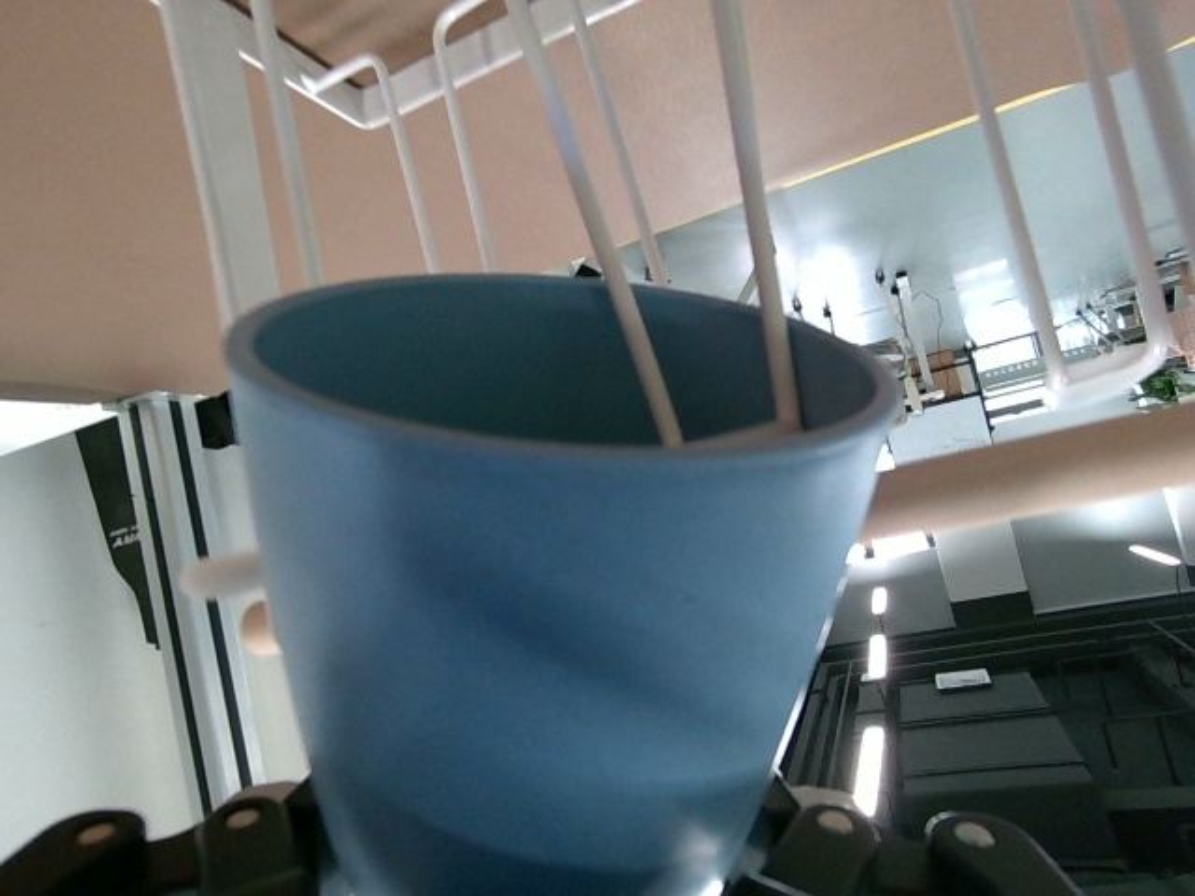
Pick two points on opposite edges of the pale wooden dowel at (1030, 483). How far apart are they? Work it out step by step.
Real size ≈ 1.3 cm
Edges: (1022, 439), (1037, 514)
Apparent size = sqrt((1037 - 1022)^2 + (514 - 439)^2) = 76 px
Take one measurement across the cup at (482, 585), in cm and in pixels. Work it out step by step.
Real size ≈ 6.7 cm
Edges: (269, 585), (837, 585)
Apparent size = 837 - 269 = 568 px
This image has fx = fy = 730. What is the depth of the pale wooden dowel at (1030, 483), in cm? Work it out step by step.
Depth = focal length * real size / apparent size = 730 * 1.3 / 76 = 12.5 cm
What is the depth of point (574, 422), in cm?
12.6
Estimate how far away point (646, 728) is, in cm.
8.2
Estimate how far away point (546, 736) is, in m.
0.081
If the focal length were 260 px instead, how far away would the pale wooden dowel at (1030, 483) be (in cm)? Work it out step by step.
Depth = focal length * real size / apparent size = 260 * 1.3 / 76 = 4.4 cm
